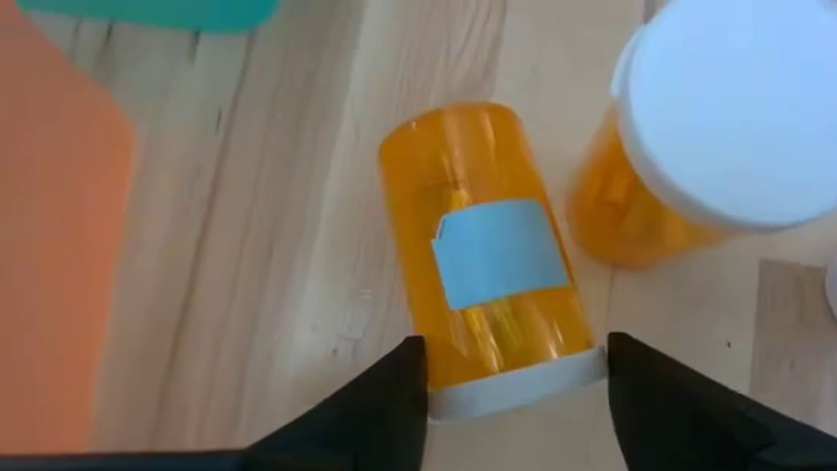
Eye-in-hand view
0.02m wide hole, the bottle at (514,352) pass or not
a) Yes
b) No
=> b
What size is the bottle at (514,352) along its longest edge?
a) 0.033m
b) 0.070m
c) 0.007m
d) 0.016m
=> b
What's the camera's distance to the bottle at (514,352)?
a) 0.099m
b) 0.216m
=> a
